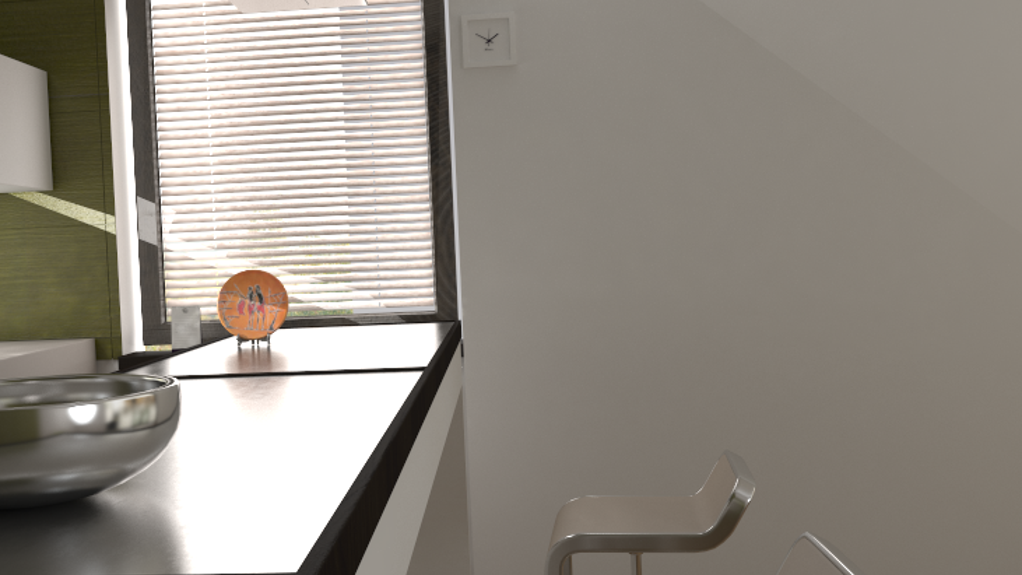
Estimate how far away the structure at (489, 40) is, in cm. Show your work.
Edges: (462, 40), (517, 41)
True span ≈ 19.0 cm
Span in the image = √((517 - 462)² + (41 - 40)²) = 55 px
Focal length ≈ 1240 px
Depth = focal length · true span / span in the image = 1240 · 19.0 / 55 = 428.4 cm
